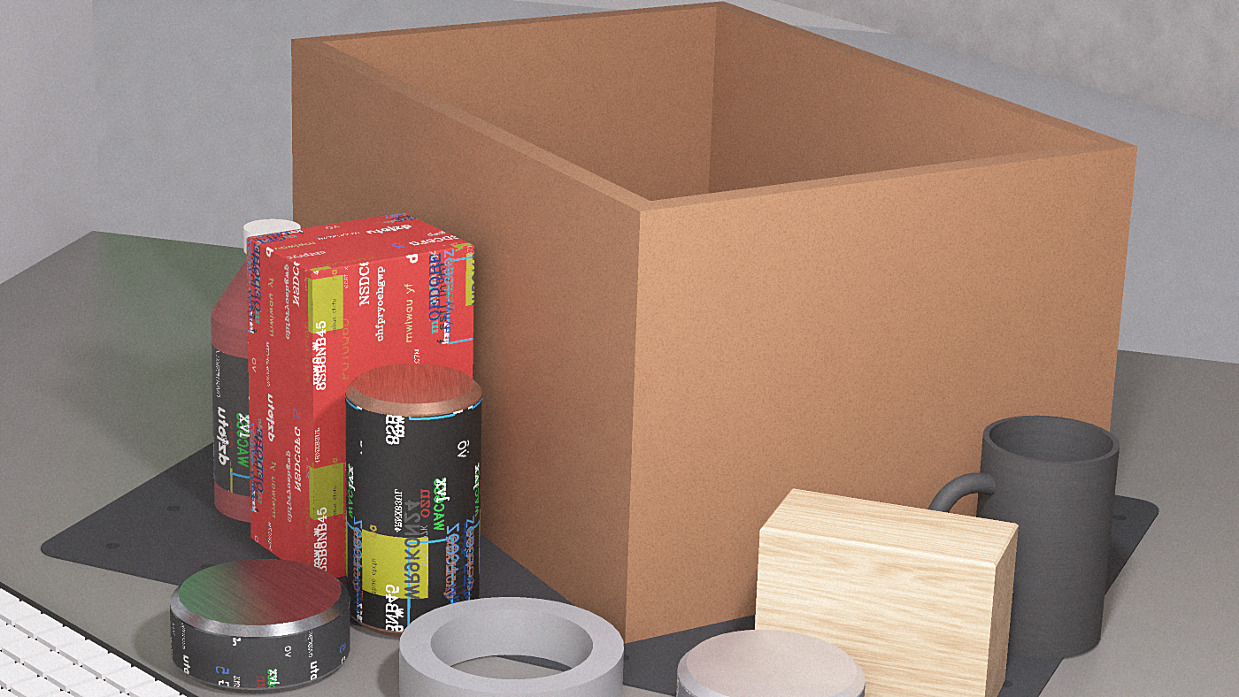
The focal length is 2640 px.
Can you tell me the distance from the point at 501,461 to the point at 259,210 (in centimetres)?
305.8

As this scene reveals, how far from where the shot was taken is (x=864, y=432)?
1329 mm

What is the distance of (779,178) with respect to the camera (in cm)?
163.7

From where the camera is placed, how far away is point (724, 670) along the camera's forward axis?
118.6 centimetres

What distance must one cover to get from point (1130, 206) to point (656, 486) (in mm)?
304

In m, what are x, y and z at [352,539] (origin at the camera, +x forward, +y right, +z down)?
(1.285, -0.130, 0.093)

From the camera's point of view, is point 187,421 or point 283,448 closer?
point 283,448

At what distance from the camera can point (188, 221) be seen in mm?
4307

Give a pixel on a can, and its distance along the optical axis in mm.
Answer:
(259, 625), 1218 mm

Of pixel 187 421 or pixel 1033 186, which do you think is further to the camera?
pixel 187 421

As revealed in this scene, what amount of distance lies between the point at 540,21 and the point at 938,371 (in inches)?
15.87

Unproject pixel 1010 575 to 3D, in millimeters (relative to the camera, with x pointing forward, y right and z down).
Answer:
(1233, 183, 106)

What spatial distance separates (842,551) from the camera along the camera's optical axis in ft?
3.972

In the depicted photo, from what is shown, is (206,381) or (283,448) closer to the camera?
(283,448)

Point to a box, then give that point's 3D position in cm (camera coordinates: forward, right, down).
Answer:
(326, 340), at (130.7, -14.6, -0.4)

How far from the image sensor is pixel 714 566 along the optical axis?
1.305 metres

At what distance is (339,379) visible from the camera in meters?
1.318

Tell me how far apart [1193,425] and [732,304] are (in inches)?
18.26

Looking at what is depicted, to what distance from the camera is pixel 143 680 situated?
1.201 m
